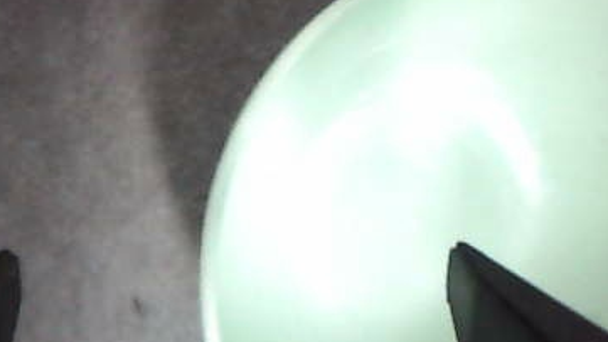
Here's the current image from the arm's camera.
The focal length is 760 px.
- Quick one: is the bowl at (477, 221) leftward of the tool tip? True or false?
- False.
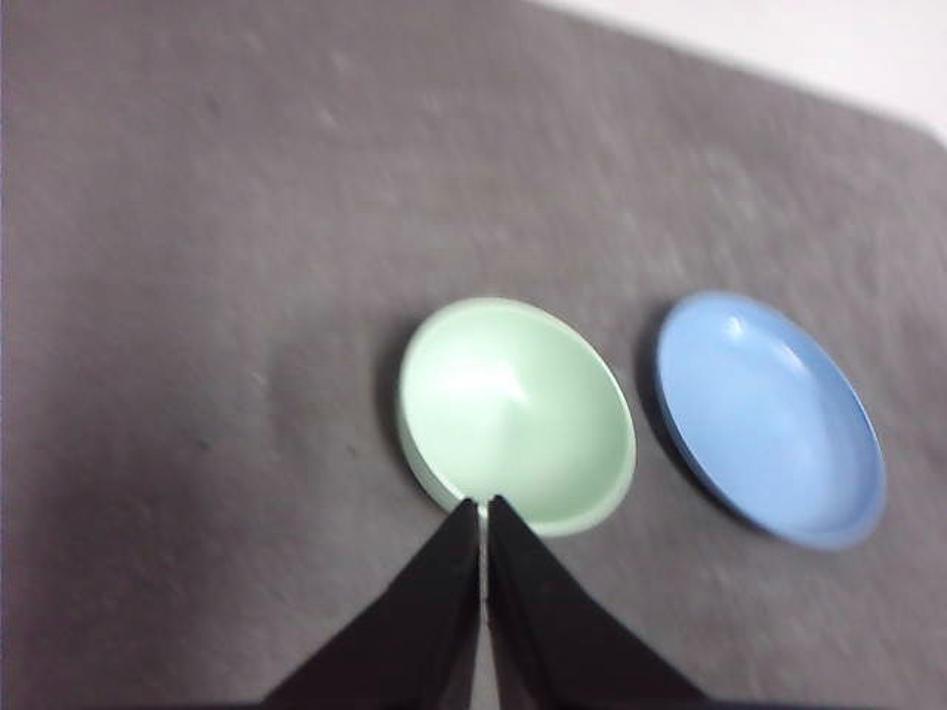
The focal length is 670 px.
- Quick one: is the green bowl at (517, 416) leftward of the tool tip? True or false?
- False.
